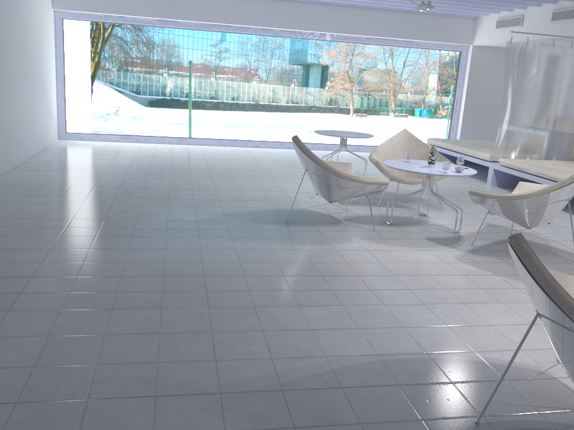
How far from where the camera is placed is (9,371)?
7.33 feet

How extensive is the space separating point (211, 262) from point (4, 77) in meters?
4.02

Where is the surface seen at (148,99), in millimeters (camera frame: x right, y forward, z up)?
(-2685, 10621, 2234)

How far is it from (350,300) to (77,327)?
1482 mm

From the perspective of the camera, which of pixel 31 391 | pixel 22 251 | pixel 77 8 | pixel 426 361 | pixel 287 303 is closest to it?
pixel 31 391

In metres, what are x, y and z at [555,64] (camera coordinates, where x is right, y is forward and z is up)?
(3.46, 7.10, 1.94)

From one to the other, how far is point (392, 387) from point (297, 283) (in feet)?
3.93

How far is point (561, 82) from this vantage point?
23.4 ft

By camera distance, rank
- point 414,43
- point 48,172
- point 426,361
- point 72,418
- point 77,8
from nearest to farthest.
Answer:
1. point 72,418
2. point 426,361
3. point 48,172
4. point 77,8
5. point 414,43

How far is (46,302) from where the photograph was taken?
289 centimetres

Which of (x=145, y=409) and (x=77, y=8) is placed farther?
(x=77, y=8)

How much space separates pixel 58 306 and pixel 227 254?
128 cm

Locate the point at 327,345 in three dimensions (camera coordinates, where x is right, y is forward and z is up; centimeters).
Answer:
(19, 264, -63)

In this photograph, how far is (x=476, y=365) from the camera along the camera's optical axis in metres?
2.55

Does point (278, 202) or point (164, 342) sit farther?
point (278, 202)

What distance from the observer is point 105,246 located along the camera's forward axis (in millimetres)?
3846

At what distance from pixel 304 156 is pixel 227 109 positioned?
6687 millimetres

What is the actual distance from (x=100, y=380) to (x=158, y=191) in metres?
3.63

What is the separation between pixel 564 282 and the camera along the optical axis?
2.32 metres

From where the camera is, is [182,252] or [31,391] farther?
[182,252]

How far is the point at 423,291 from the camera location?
3.42m

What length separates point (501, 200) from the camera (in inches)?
164

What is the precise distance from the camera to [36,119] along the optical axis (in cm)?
752
